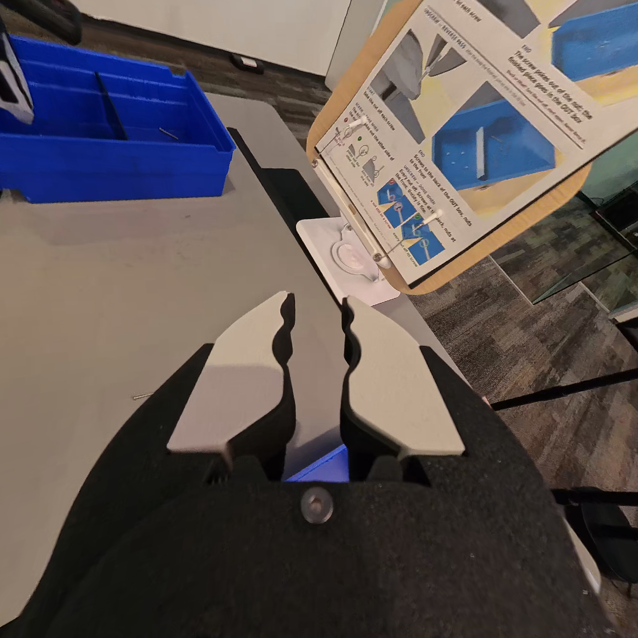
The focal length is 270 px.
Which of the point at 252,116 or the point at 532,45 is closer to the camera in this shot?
the point at 532,45

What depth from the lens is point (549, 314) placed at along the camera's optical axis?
2.36 m

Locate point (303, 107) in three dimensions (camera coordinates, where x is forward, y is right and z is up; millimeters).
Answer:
(2510, -145, 1980)

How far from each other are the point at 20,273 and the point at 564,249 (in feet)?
15.39

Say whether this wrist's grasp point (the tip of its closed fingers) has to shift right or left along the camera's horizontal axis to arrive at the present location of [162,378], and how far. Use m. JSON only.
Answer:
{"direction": "left", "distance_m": 0.190}

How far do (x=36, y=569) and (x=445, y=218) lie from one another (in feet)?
1.72

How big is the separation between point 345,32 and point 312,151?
3416 millimetres

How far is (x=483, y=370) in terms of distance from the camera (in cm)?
165.9

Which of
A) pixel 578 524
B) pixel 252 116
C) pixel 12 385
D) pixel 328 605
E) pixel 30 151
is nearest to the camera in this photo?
pixel 328 605

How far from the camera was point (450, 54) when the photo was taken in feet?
1.03

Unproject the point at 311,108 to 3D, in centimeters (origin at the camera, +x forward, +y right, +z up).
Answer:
(256.5, -7.2, 201.7)

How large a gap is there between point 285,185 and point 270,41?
298.0cm

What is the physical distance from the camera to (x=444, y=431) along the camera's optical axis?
66 millimetres

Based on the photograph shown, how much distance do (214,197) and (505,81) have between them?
449mm

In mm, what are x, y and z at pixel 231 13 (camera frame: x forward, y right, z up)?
(2189, -716, 2502)

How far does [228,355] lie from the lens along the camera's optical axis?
8.8 centimetres

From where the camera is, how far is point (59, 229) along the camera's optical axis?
364mm

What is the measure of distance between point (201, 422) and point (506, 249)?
3.33 meters

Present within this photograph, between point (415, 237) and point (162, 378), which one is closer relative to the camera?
point (162, 378)

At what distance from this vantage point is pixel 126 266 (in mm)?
374

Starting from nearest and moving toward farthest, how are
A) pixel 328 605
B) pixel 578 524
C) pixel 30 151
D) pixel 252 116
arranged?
pixel 328 605
pixel 30 151
pixel 252 116
pixel 578 524

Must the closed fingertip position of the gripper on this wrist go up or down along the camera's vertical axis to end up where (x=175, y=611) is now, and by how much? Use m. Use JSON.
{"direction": "down", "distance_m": 0.051}

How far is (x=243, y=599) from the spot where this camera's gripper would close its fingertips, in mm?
116

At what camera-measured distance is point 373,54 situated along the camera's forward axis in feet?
1.22

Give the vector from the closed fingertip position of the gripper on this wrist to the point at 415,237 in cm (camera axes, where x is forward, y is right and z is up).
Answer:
(21.0, 12.7, 9.8)

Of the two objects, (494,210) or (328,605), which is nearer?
(328,605)

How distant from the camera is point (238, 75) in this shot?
232.6 centimetres
